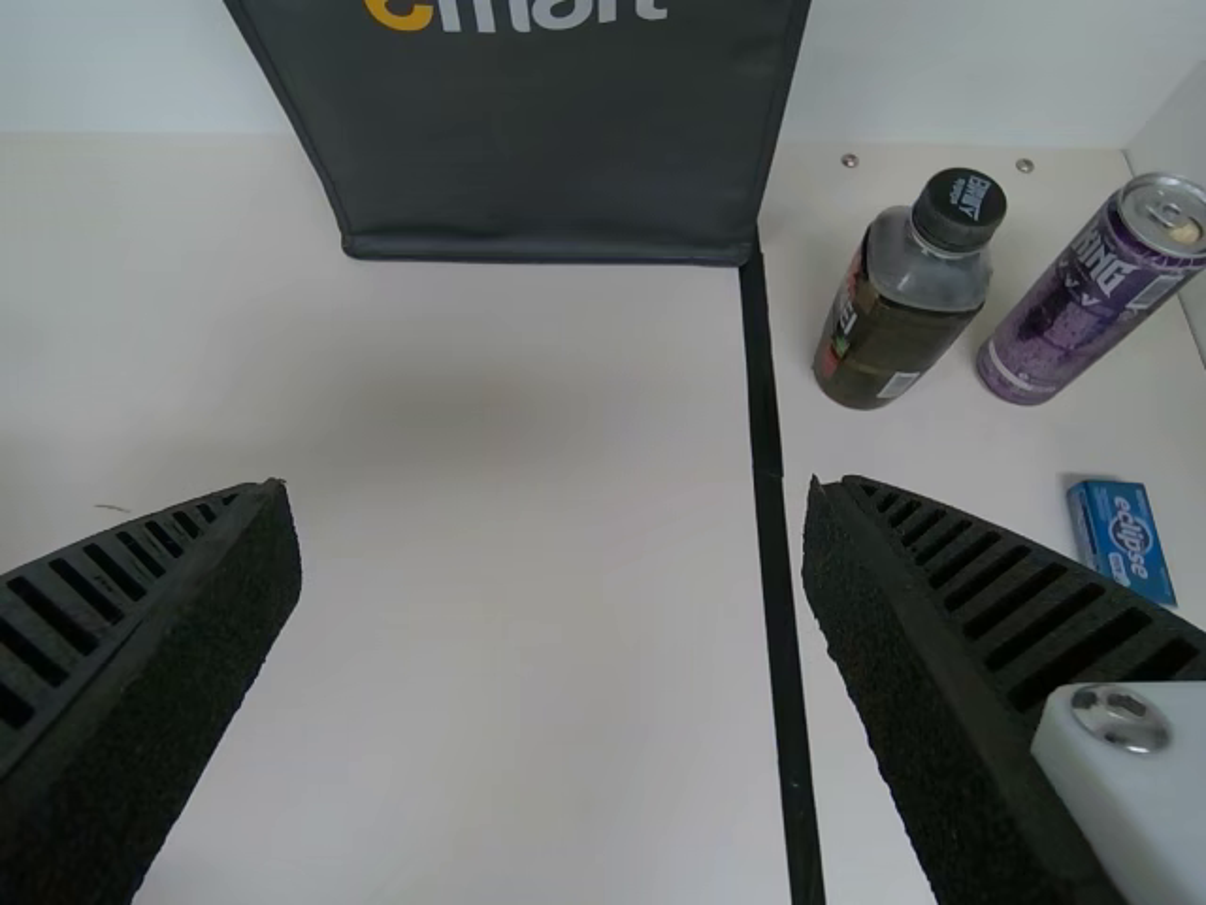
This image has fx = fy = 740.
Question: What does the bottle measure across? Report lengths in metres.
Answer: 0.069

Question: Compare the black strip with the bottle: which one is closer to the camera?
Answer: bottle

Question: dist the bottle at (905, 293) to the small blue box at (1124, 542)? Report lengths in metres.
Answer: 0.210

